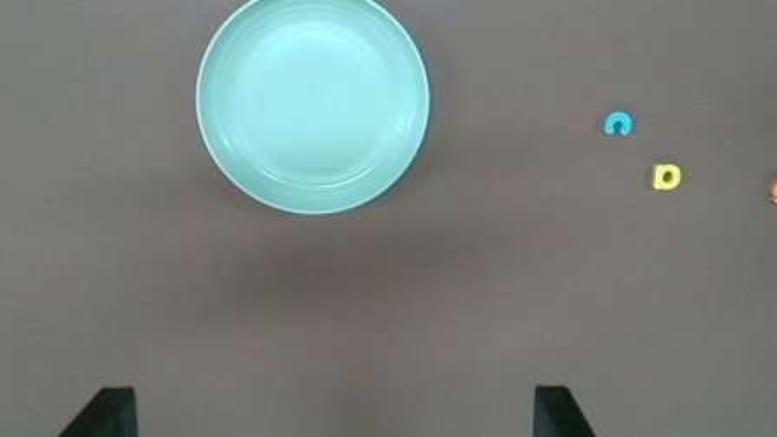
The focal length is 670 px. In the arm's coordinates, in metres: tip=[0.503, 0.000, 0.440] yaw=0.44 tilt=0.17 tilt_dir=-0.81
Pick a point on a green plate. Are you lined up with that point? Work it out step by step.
Green plate: pixel (314, 99)
Spot straight below the gripper: (340, 96)
Offset right in the picture ~ -0.022 m
Offset up in the picture ~ -0.003 m
Picture right, in the arm's axes = (cos(yaw), sin(yaw)) = (cos(0.44), sin(0.44)) = (0.905, 0.426)
Picture up, in the arm's axes = (-sin(yaw), cos(yaw)) = (-0.426, 0.905)
Move = offset right * picture right + offset up * picture up = -0.022 * (0.905, 0.426) + (-0.003) * (-0.426, 0.905) = (-0.019, -0.012) m
Target = tip + move = (0.503, 0.000) + (-0.019, -0.012) = (0.484, -0.012) m
Length of the move = sqrt((-0.019)**2 + (-0.012)**2) = 0.022 m
Lined up (within 0.02 m)? 0.022 >= 0.02, so no
